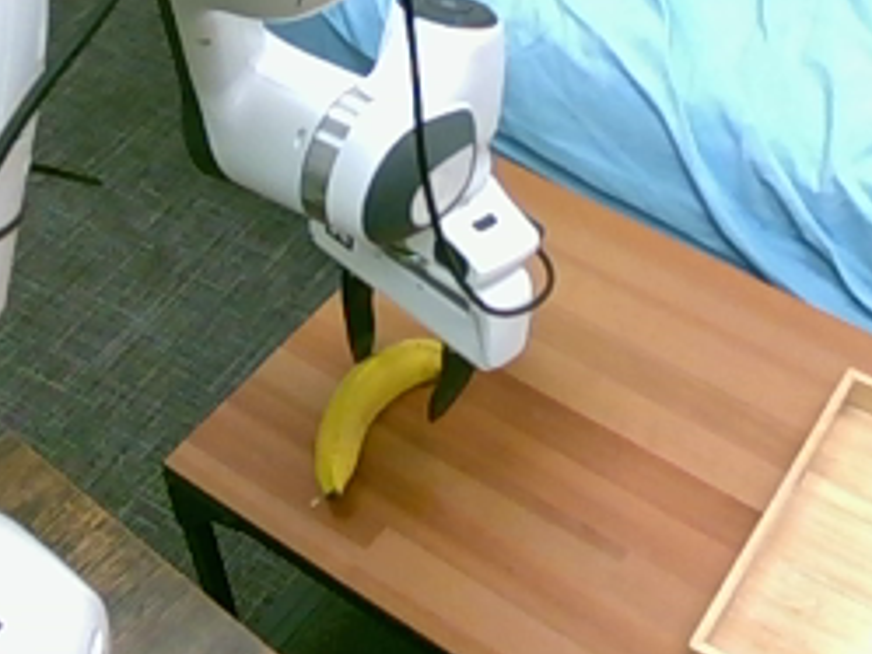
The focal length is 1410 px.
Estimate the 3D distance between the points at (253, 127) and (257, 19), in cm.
17.2
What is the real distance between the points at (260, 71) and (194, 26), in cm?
9.1
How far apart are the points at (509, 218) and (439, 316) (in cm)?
9.5
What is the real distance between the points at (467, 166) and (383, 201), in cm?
7.1
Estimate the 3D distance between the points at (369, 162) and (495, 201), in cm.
16.9
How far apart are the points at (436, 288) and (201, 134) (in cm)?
22.3
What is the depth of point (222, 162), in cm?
90.5
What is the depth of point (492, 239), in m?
0.98
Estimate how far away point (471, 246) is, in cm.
97.6
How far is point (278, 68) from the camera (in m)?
0.90
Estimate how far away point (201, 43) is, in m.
0.81
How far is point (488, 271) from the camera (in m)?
0.97
